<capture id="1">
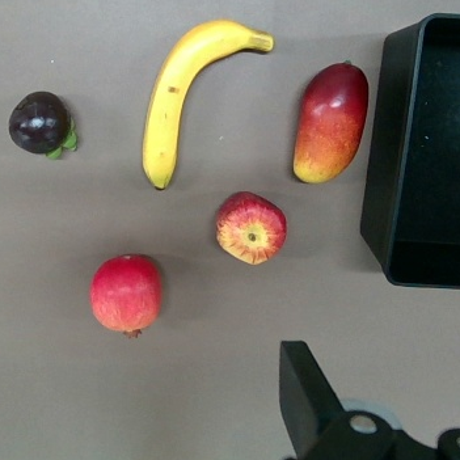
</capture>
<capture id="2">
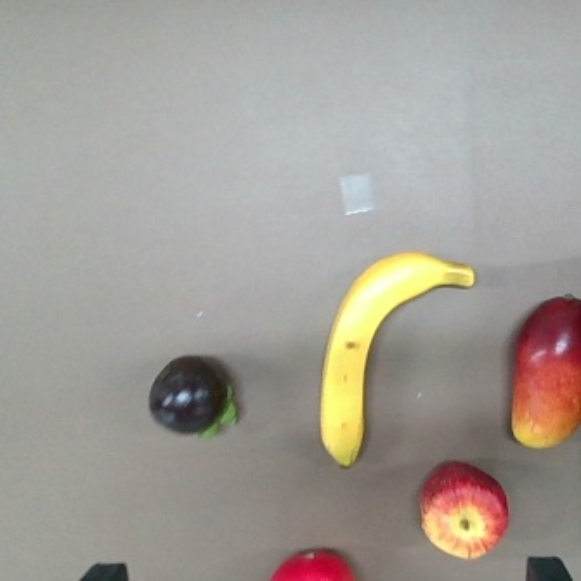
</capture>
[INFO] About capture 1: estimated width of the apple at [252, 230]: 0.070 meters
